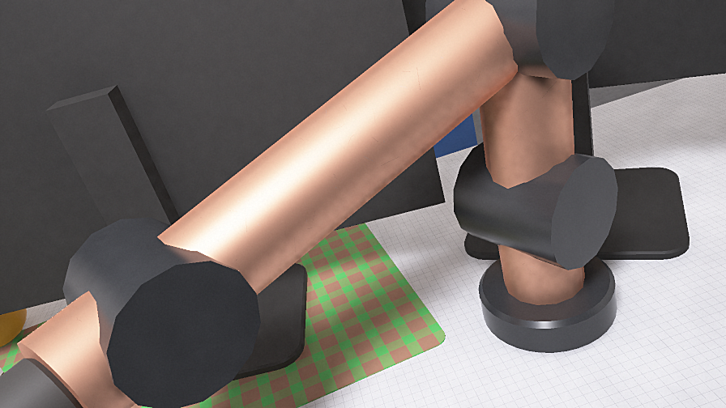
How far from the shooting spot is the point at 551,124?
42.3 cm

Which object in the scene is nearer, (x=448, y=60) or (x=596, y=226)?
(x=448, y=60)

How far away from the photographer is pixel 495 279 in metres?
0.541

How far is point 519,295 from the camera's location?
50.4cm

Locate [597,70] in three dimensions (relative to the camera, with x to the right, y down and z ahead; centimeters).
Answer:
(22.5, -12.8, 56.4)

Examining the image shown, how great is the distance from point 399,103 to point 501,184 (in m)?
0.134

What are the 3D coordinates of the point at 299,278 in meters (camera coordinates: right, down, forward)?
(-0.072, 0.085, 0.667)

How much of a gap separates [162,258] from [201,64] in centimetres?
23.1

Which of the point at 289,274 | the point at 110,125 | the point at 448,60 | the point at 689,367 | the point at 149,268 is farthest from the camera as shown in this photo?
the point at 289,274

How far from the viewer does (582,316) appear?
18.74 inches

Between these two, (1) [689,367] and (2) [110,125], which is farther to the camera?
(2) [110,125]

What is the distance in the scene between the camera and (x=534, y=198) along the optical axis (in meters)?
0.434

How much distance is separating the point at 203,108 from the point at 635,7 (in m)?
0.394

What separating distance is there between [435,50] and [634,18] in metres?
0.261

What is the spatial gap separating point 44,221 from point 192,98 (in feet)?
0.639

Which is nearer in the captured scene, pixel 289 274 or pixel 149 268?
pixel 149 268

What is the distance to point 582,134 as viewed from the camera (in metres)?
0.574

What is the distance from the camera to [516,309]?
0.500 metres

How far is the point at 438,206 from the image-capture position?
29.50 inches

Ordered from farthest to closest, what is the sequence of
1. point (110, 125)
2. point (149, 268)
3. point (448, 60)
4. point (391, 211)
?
point (391, 211)
point (110, 125)
point (448, 60)
point (149, 268)

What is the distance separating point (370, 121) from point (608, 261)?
0.337 meters

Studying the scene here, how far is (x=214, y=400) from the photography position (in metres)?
0.547

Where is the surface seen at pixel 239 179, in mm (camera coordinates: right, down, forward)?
(-76, -15, 361)
